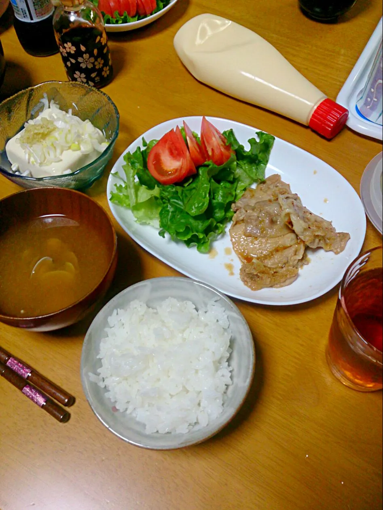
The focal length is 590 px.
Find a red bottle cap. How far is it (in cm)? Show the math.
Position in the image: (328, 118)
Endpoints: (316, 131), (340, 105)
Span in pixels = √((340 - 316)² + (131 - 105)²) = 35 px
Actual span ≈ 3.6 cm
Depth = focal length × actual span / span in pixels = 590 × 3.6 / 35 = 60.7 cm
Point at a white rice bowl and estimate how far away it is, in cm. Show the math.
Position in the image: (167, 363)
Endpoints: (99, 418), (235, 308)
Span in pixels = √((235 - 99)² + (418 - 308)²) = 175 px
Actual span ≈ 13.8 cm
Depth = focal length × actual span / span in pixels = 590 × 13.8 / 175 = 46.5 cm
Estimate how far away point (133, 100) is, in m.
0.67
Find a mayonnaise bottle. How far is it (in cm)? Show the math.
Position in the image: (253, 72)
Endpoints: (180, 29), (342, 125)
Span in pixels = √((342 - 180)² + (125 - 29)²) = 188 px
Actual span ≈ 20.5 cm
Depth = focal length × actual span / span in pixels = 590 × 20.5 / 188 = 64.3 cm
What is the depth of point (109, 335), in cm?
48.1
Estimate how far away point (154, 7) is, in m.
0.72
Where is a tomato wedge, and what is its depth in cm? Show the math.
Position in the image: (170, 159)
Endpoints: (169, 183), (171, 129)
Span in pixels = √((171 - 169)² + (183 - 129)²) = 54 px
Actual span ≈ 5.2 cm
Depth = focal length × actual span / span in pixels = 590 × 5.2 / 54 = 56.8 cm
